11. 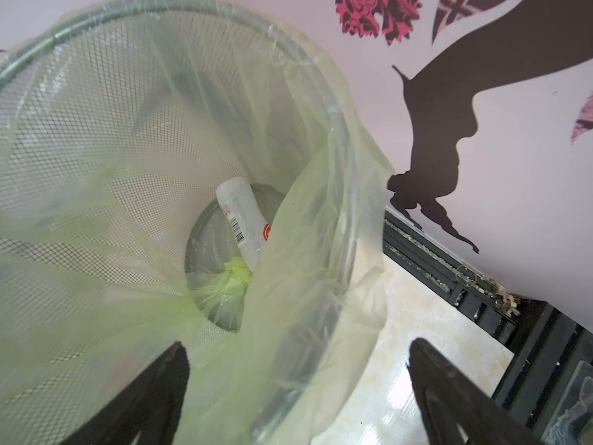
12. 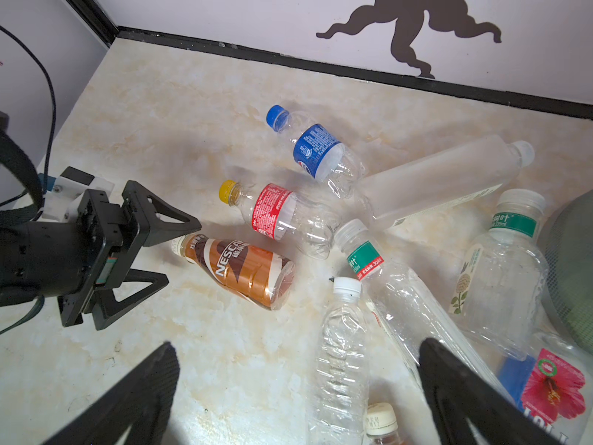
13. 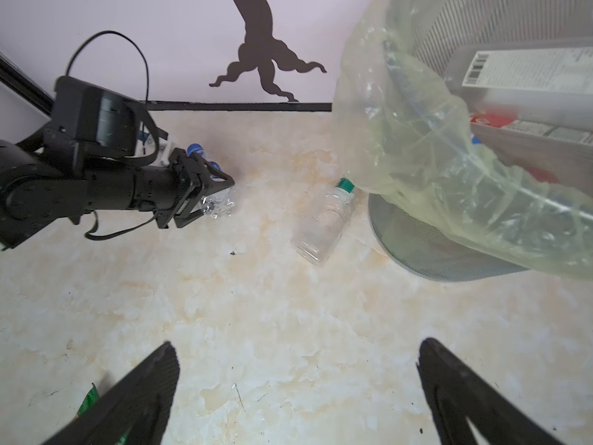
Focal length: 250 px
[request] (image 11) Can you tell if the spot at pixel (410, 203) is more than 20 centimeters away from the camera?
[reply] yes
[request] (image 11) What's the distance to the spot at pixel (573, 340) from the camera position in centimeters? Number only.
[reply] 32.8
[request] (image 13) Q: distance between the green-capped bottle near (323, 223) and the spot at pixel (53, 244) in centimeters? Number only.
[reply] 51.7
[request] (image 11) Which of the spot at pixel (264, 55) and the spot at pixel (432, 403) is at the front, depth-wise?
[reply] spot at pixel (432, 403)
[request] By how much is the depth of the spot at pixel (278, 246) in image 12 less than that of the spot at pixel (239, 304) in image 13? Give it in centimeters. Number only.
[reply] 6.0
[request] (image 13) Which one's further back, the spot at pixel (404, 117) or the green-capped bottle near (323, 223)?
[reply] green-capped bottle near (323, 223)
